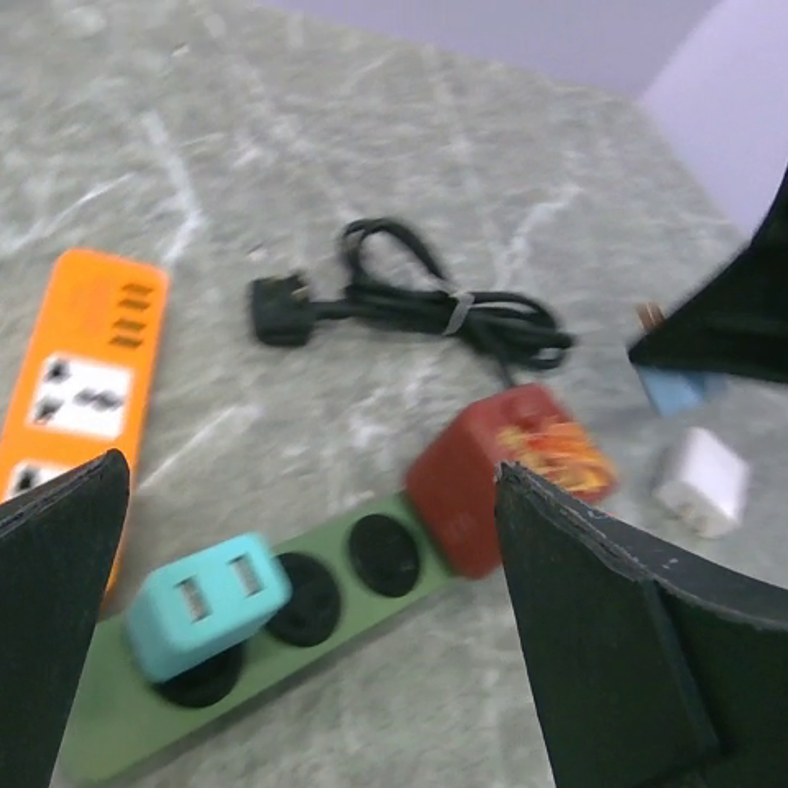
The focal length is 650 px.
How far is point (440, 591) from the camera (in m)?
0.31
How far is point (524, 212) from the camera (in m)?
0.54
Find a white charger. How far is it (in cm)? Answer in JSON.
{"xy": [703, 485], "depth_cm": 39.5}
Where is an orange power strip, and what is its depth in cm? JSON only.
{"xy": [82, 386], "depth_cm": 25.9}
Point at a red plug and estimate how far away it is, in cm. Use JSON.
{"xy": [521, 426], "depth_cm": 25.3}
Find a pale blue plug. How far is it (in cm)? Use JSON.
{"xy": [207, 600], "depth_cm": 18.6}
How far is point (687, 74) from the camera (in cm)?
77.5
